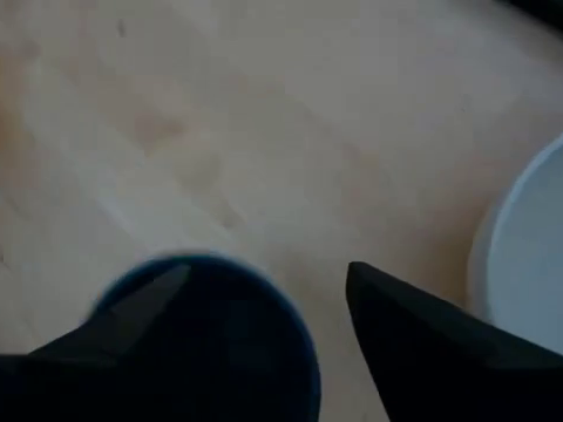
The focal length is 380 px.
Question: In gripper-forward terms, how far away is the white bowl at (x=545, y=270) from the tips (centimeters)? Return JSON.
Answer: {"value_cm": 7.7}

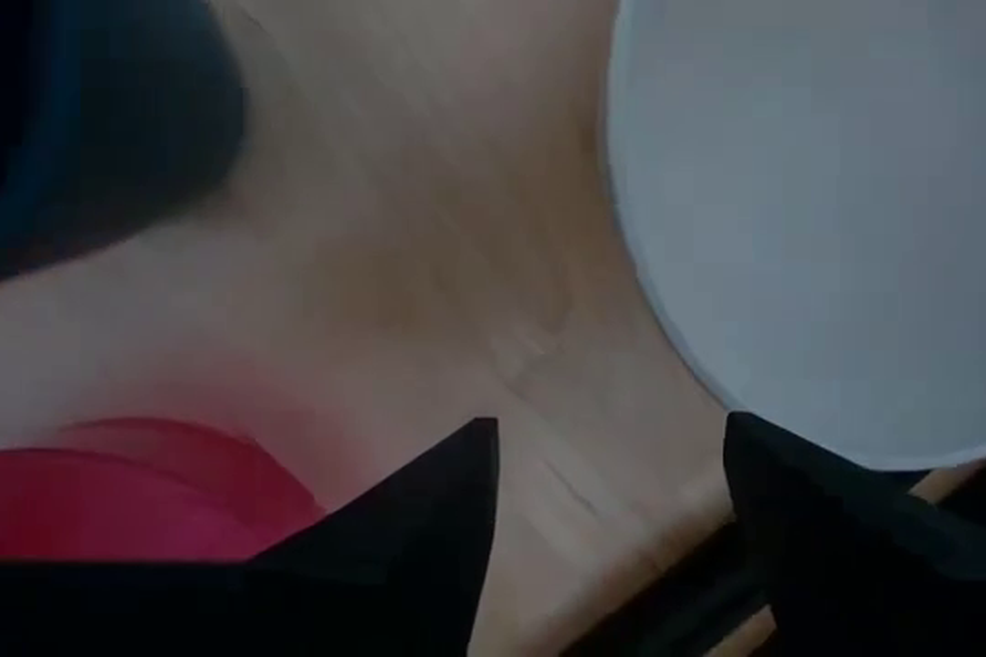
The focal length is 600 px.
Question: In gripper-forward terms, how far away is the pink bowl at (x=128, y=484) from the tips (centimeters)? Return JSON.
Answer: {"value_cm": 4.3}

